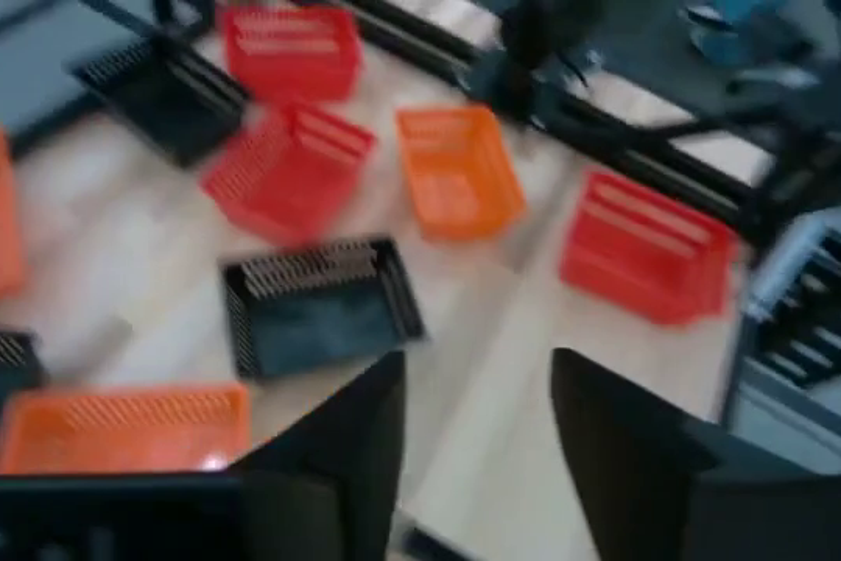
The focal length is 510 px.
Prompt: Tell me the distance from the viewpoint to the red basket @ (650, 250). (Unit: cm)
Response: ~53.3 centimeters

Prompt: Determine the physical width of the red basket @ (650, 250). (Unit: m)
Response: ~0.152 meters

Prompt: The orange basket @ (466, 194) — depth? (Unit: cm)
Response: ~58.1 centimeters

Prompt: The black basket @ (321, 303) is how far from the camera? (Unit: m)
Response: ~0.484 meters

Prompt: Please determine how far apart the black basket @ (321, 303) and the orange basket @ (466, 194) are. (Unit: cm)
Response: ~21.4 centimeters

